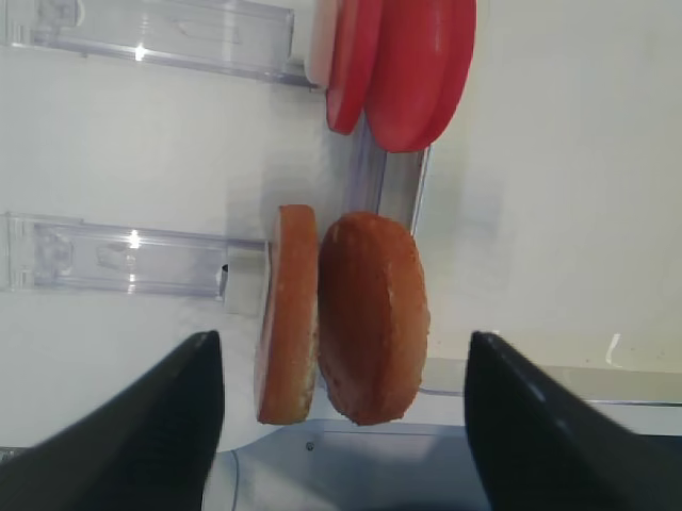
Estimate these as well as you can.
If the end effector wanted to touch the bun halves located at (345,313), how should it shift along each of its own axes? right 0.1 in, down 2.0 in, forward 4.1 in
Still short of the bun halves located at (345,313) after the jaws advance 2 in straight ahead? yes
